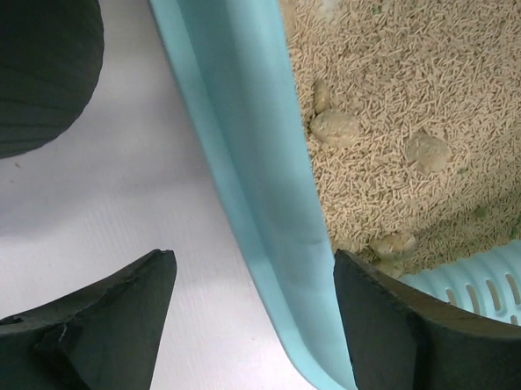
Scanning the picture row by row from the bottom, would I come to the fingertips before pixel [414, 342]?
no
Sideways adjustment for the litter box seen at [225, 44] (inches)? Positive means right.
-0.4
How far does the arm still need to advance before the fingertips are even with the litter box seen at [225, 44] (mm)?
58
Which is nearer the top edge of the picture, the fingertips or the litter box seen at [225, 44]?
the litter box seen at [225, 44]
